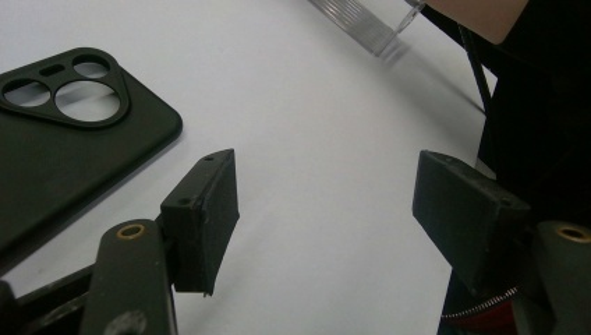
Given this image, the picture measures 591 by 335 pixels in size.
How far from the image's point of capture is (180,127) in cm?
18.4

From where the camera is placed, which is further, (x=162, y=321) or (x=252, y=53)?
(x=252, y=53)

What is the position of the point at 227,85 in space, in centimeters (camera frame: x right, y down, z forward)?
(-5.1, -6.2, 22.8)

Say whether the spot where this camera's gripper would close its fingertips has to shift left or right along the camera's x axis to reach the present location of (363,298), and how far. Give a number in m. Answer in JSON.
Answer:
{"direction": "right", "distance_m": 0.031}

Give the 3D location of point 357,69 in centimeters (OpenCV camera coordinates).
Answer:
(6.6, -10.5, 32.2)

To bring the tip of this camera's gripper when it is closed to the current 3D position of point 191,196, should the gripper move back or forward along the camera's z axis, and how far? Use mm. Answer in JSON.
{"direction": "back", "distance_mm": 37}

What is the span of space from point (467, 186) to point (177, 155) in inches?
6.05

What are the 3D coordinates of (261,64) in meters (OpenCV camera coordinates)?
(-0.029, -0.087, 0.257)

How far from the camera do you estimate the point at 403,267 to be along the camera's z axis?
210mm

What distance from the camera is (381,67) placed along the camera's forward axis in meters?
0.346

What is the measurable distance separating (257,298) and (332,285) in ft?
0.155

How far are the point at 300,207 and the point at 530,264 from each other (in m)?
0.142

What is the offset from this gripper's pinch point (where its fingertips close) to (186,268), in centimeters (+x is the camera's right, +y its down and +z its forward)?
(-3.7, 2.3, -3.7)

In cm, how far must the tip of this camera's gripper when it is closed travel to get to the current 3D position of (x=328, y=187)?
10.8

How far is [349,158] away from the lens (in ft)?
0.800

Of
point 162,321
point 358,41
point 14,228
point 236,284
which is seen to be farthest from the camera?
point 358,41

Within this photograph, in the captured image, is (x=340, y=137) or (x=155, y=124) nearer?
(x=155, y=124)

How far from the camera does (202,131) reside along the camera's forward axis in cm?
19.7

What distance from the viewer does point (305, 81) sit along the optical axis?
0.893 feet

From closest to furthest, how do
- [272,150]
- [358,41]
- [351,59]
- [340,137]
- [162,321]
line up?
1. [162,321]
2. [272,150]
3. [340,137]
4. [351,59]
5. [358,41]

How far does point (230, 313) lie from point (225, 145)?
0.100m

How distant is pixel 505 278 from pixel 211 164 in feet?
0.283

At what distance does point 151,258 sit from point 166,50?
20.1cm

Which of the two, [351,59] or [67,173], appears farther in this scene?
[351,59]

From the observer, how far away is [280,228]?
0.185 m

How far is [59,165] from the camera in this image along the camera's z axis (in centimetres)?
13.9

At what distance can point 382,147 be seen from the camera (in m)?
0.270
